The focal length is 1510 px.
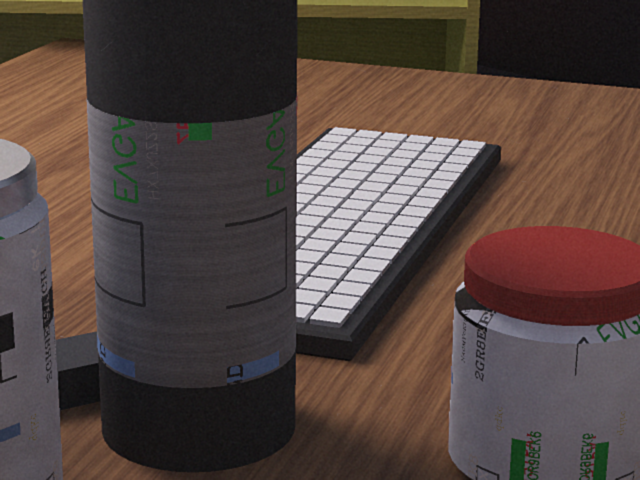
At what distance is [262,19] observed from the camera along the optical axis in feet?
1.95

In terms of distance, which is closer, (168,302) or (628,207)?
(168,302)

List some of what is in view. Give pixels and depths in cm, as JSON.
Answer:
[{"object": "jar", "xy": [547, 357], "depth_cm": 59.6}]

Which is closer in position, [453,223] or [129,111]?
[129,111]

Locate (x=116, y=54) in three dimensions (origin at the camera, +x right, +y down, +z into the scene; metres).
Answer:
(-0.080, -0.073, 0.595)

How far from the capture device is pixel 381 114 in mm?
1193

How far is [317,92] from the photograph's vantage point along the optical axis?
1.26 meters

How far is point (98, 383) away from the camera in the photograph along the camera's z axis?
70.9 cm

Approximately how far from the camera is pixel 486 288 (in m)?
0.61

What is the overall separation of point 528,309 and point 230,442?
5.67 inches

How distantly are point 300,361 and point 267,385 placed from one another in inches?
4.20

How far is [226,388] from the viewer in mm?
638

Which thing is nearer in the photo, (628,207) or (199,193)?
(199,193)

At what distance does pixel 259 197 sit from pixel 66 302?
242 millimetres

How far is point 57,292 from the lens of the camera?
0.84 m

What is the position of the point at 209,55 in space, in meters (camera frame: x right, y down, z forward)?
(-0.043, -0.072, 0.587)

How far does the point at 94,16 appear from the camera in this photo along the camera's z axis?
0.60m

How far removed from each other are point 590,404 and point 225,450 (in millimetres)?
157
